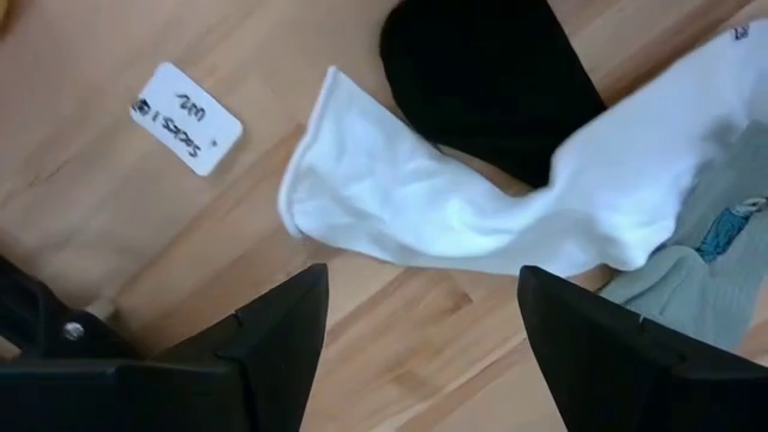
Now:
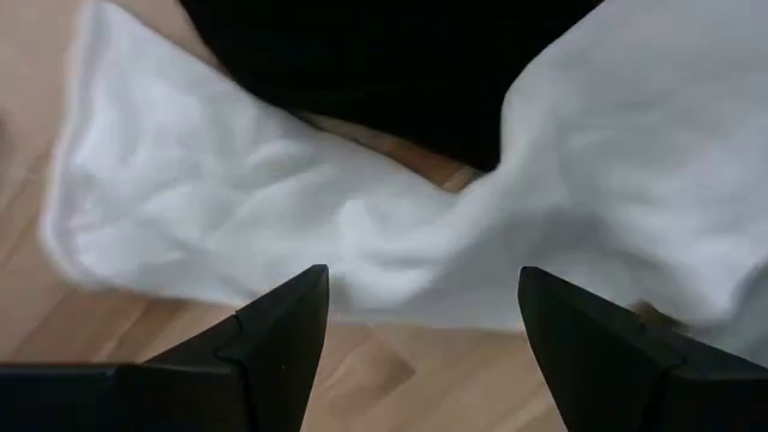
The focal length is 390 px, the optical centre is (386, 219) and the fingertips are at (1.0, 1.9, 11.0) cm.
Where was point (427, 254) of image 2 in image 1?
[500, 230]
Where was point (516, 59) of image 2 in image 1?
[563, 127]
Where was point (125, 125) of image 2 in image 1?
[338, 141]
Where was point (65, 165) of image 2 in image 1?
[299, 161]
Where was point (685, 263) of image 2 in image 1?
[627, 240]
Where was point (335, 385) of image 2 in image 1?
[423, 308]
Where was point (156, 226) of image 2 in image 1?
[343, 201]
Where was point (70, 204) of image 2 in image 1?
[295, 185]
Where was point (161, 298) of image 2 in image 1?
[331, 246]
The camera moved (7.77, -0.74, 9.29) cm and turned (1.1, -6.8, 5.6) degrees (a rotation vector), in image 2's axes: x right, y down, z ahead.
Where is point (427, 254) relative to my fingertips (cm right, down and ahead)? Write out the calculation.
Match in image 1: (500, 230)
Lens distortion: small
With the camera's turn undone = (500, 230) rotated by (-1.1, 6.8, -5.6) degrees = (553, 224)
Parallax in x = 553 - 427 = 126 px
Pixels from centre = 553 - 386 = 167 px
Depth = (focal length * move right - pixels from centre * move ahead) / parallax = (390 * 7.77 - 167 * 9.29) / 126 = (3030.3 - 1551.43) / 126 = 1478.87 / 126 = 11.7 cm
Right of the camera = (x - centre x) * depth / focal length = (427 - 386) * 11.7 / 390 = 1.2 cm
Down from the camera = (y - centre y) * depth / focal length = (254 - 219) * 11.7 / 390 = 1.1 cm
From the fingertips = (right, down, depth) - fingertips = (1.2, 1.1, 11.7) - (1.0, 1.9, 11.0) = (0.2, -0.8, 0.7) cm
Would closing now pinch that exact spot? maybe
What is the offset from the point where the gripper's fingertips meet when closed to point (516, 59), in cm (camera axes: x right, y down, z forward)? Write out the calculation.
Match in image 1: (563, 127)
Lens distortion: small
With the camera's turn undone = (563, 127) rotated by (-1.1, 6.8, -5.6) degrees = (611, 109)
Parallax in x = 611 - 516 = 95 px
Pixels from centre = 611 - 386 = 225 px
Depth = (focal length * move right - pixels from centre * move ahead) / parallax = (390 * 7.77 - 225 * 9.29) / 95 = (3030.3 - 2090.25) / 95 = 940.05 / 95 = 9.9 cm
Right of the camera = (x - centre x) * depth / focal length = (516 - 386) * 9.9 / 390 = 3.3 cm
Down from the camera = (y - centre y) * depth / focal length = (59 - 219) * 9.9 / 390 = -4.1 cm
From the fingertips = (right, down, depth) - fingertips = (3.3, -4.1, 9.9) - (1.0, 1.9, 11.0) = (2.3, -6.0, -1.1) cm
Would closing now pinch that exact spot? no
